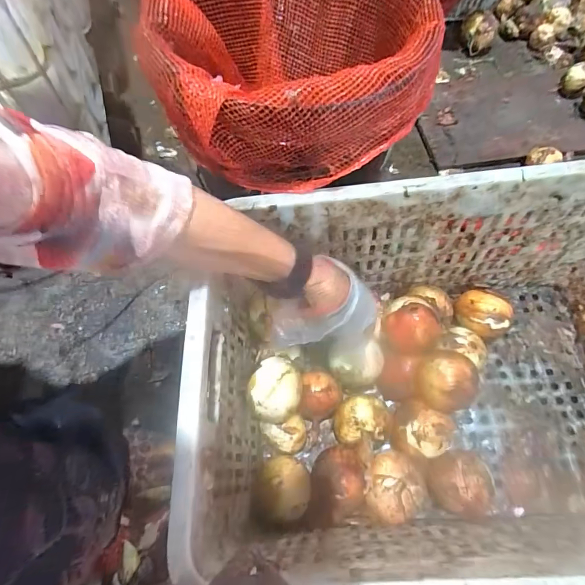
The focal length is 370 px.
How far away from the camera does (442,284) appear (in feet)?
1.838

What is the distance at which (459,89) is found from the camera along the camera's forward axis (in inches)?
33.35

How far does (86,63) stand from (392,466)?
0.766 meters

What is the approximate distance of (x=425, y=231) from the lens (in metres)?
0.449

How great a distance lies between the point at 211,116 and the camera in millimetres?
338

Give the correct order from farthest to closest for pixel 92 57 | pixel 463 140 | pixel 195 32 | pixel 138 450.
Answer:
pixel 463 140 > pixel 92 57 > pixel 138 450 > pixel 195 32

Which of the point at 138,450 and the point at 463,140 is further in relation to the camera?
the point at 463,140

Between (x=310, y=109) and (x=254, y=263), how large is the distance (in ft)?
0.472

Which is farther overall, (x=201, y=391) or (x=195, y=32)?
(x=195, y=32)

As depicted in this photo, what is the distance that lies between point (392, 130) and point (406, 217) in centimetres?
9.7

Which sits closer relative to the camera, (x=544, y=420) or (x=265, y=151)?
(x=265, y=151)

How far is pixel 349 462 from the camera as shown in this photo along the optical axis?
0.480 metres

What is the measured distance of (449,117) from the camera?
829 mm

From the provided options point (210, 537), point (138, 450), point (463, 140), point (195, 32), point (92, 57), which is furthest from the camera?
point (463, 140)

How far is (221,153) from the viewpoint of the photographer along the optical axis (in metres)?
0.366

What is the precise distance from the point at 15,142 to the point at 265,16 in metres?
0.366

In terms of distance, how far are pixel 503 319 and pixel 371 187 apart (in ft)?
0.951

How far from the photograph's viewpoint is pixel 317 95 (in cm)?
32.6

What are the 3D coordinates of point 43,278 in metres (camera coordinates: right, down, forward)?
(-0.434, -0.025, 0.652)

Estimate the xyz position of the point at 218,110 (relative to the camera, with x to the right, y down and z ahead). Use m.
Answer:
(-0.066, -0.164, 0.337)

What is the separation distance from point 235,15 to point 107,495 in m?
0.499

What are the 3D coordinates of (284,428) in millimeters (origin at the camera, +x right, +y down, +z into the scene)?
(-11, 179, 493)

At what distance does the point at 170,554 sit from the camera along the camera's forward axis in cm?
27.5
